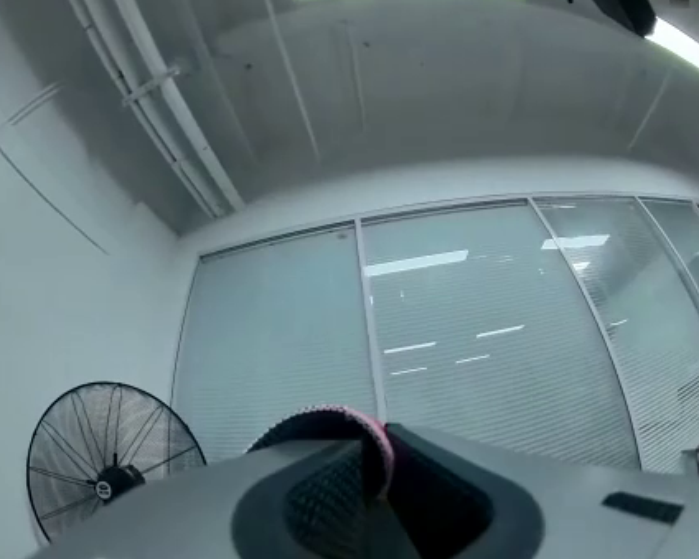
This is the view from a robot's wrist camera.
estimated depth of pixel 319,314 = 1.117 meters
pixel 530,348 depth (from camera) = 0.840 meters
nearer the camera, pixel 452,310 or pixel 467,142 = pixel 452,310
